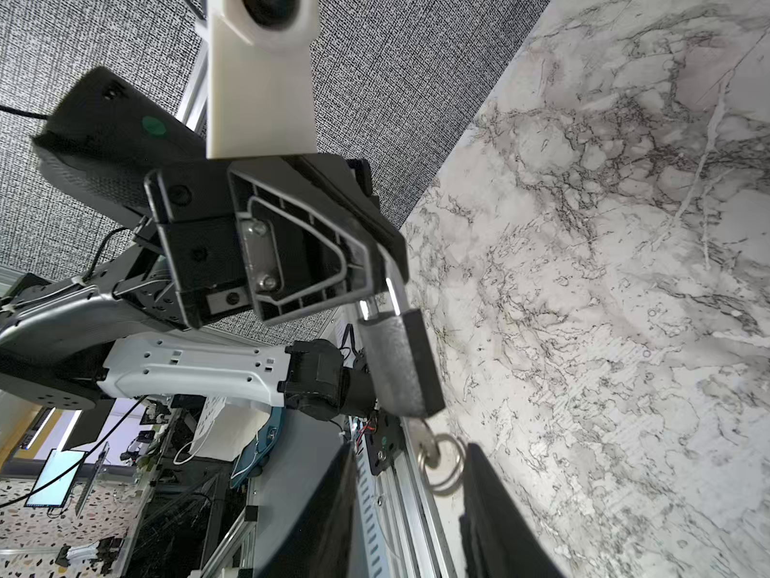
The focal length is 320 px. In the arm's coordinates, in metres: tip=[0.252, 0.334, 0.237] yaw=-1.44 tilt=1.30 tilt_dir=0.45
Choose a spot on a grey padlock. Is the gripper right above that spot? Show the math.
Grey padlock: pixel (402, 365)
Where the gripper would land: (670, 511)
Error right in the image ~ 0.014 m, after correcting for the viewing angle (in raw pixels, the point is left of the landing spot)
Error up in the image ~ 0.018 m
Image right, in the arm's axes = (cos(yaw), sin(yaw)) = (cos(-1.44), sin(-1.44)) = (0.130, -0.991)
Image up, in the arm's axes = (-sin(yaw), cos(yaw)) = (0.991, 0.130)
Move = error right * image right + error up * image up = 0.014 * (0.130, -0.991) + 0.018 * (0.991, 0.130) = (0.020, -0.012) m
New position = tip + move = (0.252, 0.334) + (0.020, -0.012) = (0.272, 0.322) m
Length of the move = sqrt(0.020**2 + (-0.012)**2) = 0.023 m
Lined up (within 0.02 m)? 0.023 >= 0.02, so no
